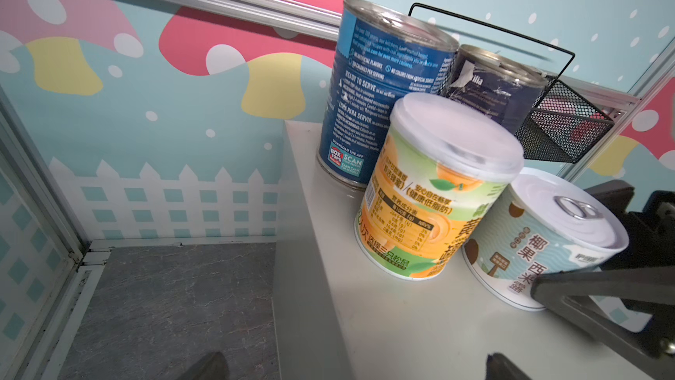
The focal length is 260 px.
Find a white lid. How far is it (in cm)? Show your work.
Location: (452, 133)
Endpoints: (396, 102), (519, 171)
Span in pixels = sqrt((519 - 396)^2 + (171 - 102)^2) = 141 px
True span: about 7.0 cm
Depth = focal length * true span / span in pixels = 260 * 7.0 / 141 = 12.9 cm
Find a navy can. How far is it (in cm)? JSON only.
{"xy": [394, 53], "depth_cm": 16.1}
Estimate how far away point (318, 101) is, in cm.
47.1
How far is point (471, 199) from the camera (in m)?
0.133
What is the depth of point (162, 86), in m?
0.394
